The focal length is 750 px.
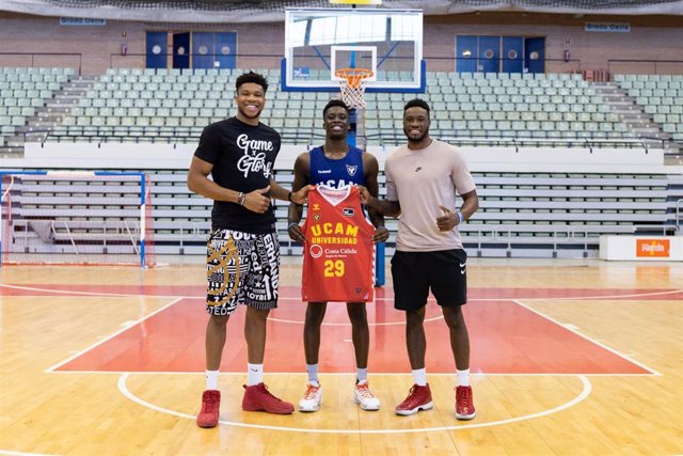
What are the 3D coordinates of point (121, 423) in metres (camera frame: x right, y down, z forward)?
(-1.12, 1.00, 3.82)

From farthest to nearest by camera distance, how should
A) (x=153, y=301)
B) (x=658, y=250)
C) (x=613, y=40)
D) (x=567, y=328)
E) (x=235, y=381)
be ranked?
(x=613, y=40) → (x=658, y=250) → (x=153, y=301) → (x=567, y=328) → (x=235, y=381)

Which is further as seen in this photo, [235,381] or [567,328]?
[567,328]

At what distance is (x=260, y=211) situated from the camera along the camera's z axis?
3824mm

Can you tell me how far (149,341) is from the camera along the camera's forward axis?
6.23 metres

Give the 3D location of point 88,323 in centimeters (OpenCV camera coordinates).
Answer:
(-245, 92, 724)

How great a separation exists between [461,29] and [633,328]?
17.5 meters

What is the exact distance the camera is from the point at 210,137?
3.87 m

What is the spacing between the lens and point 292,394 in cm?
449

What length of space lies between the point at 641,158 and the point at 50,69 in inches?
629

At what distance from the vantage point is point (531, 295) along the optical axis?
9820 millimetres

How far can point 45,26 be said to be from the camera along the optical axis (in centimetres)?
2267

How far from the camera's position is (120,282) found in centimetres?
1098

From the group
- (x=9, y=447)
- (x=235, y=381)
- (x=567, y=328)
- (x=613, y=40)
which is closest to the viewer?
(x=9, y=447)

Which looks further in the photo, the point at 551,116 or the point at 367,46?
the point at 551,116

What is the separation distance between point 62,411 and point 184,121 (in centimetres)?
1469

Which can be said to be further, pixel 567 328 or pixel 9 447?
pixel 567 328

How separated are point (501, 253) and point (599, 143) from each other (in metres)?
3.68

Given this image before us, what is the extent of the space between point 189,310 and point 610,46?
747 inches

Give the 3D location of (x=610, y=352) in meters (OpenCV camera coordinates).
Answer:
(2.10, 0.97, 5.83)

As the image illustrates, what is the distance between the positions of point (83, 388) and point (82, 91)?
1744cm

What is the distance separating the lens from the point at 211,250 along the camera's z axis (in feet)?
13.0

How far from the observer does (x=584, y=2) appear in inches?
838
